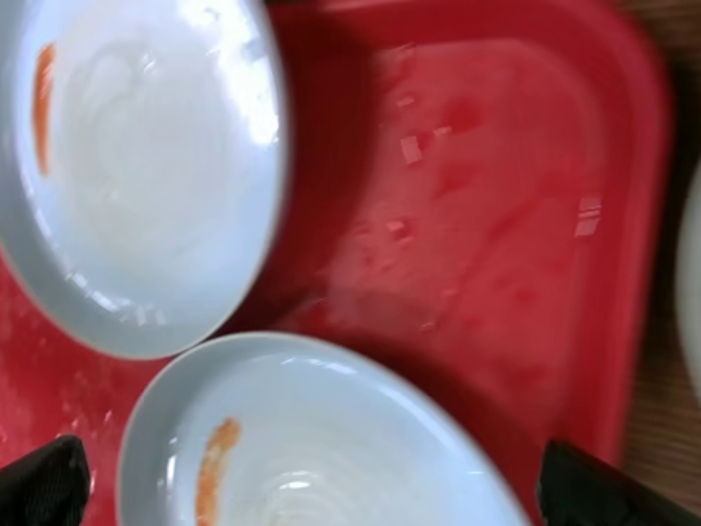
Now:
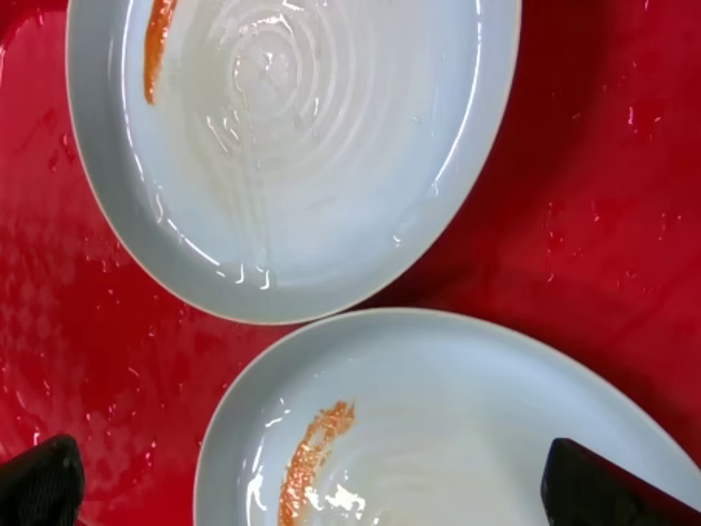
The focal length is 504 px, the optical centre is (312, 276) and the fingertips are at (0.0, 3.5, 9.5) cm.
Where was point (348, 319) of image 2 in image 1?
[216, 346]
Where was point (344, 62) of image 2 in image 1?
[181, 125]
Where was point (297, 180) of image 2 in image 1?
[167, 229]
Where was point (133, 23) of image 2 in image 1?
[21, 109]
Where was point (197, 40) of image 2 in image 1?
[70, 116]
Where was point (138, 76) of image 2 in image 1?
[31, 152]
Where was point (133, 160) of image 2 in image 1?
[39, 225]
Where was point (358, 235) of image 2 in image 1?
[218, 272]
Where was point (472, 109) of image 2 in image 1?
[270, 157]
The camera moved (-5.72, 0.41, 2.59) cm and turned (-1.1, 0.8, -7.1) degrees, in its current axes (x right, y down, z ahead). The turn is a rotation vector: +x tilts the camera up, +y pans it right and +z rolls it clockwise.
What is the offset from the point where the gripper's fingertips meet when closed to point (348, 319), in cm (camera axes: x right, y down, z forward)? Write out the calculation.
Match in image 1: (216, 346)
Lens distortion: small
Corrected for the turn = (216, 346) rotated by (1.1, -0.8, 7.1) degrees = (202, 324)
Parallax in x = 202 - 348 = -146 px
Pixels from centre = 202 - 312 = -110 px
Depth = (focal length * move right - pixels from centre * move ahead) / parallax = (504 * (-5.72) - (-110) * 2.59) / (-146) = (-2882.88 - (-284.9)) / (-146) = -2597.98 / (-146) = 17.8 cm
Right of the camera = (x - centre x) * depth / focal length = (348 - 312) * 17.8 / 504 = 1.3 cm
Down from the camera = (y - centre y) * depth / focal length = (319 - 276) * 17.8 / 504 = 1.5 cm
From the fingertips = (right, down, depth) - fingertips = (1.3, 1.5, 17.8) - (0.0, 3.5, 9.5) = (1.3, -2.0, 8.3) cm
Between the fingers? no
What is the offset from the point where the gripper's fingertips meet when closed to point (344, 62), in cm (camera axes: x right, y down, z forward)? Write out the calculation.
Match in image 1: (181, 125)
Lens distortion: small
Corrected for the turn = (181, 125) rotated by (1.1, -0.8, 7.1) degrees = (193, 98)
Parallax in x = 193 - 344 = -151 px
Pixels from centre = 193 - 312 = -119 px
Depth = (focal length * move right - pixels from centre * move ahead) / parallax = (504 * (-5.72) - (-119) * 2.59) / (-151) = (-2882.88 - (-308.21)) / (-151) = -2574.67 / (-151) = 17.1 cm
Right of the camera = (x - centre x) * depth / focal length = (344 - 312) * 17.1 / 504 = 1.1 cm
Down from the camera = (y - centre y) * depth / focal length = (62 - 276) * 17.1 / 504 = -7.3 cm
From the fingertips = (right, down, depth) - fingertips = (1.1, -7.3, 17.1) - (0.0, 3.5, 9.5) = (1.1, -10.8, 7.6) cm
Between the fingers? no
